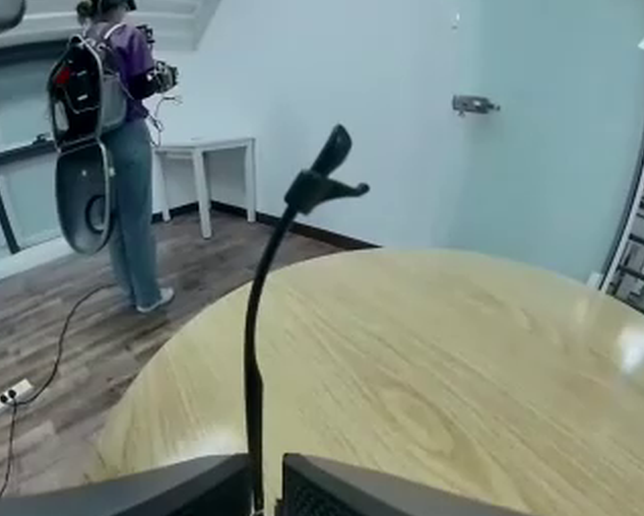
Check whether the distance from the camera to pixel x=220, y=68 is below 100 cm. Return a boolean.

False

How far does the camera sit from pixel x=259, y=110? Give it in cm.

It's about 226.4 cm away.

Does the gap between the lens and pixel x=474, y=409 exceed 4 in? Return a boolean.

True

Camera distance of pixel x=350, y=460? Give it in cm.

Somewhere near 14.7 cm.

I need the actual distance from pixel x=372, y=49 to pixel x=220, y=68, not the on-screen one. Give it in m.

It's about 1.406 m.

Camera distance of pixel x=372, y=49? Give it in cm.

About 162.0 cm.

